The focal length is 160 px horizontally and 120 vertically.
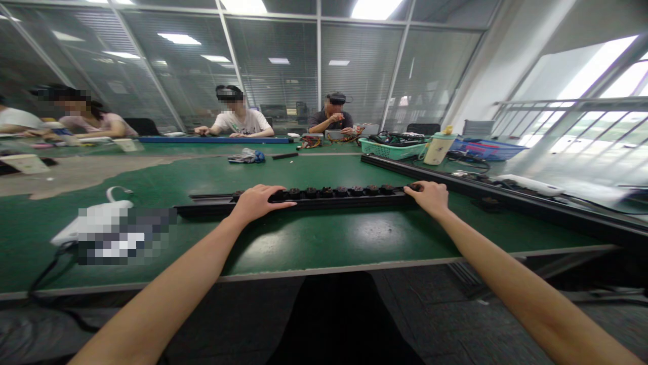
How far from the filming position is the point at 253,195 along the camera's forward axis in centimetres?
34.1

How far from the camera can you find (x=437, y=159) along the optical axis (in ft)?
2.449

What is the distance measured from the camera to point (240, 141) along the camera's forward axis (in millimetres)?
1217

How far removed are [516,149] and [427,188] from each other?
3.199 ft

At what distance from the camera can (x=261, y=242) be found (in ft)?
1.044

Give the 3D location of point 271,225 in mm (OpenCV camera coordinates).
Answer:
(-125, 112, 359)

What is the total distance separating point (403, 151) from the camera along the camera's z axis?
2.774ft

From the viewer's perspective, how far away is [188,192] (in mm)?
498

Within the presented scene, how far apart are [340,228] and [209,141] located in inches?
54.98

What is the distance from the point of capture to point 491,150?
0.839 meters

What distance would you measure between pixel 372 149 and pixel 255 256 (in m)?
0.854

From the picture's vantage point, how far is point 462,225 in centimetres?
29.8

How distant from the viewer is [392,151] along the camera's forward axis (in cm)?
82.3

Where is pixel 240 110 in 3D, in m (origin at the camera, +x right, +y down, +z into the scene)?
(-0.832, -0.998, 1.534)

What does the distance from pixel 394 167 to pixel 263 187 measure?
56.8 cm

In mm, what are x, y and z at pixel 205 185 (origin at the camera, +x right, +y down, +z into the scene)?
(-416, -9, 544)

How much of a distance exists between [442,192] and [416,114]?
614.2 centimetres

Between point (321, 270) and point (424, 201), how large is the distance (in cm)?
29.3
